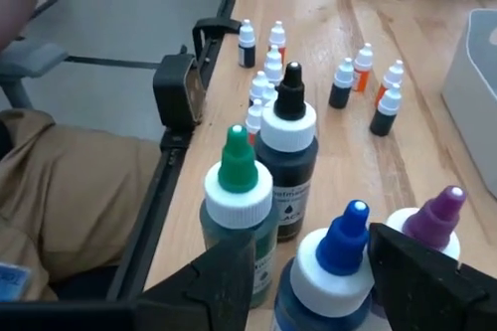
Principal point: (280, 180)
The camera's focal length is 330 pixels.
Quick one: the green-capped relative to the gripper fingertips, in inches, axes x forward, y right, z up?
(0.3, -1.1, 0.8)

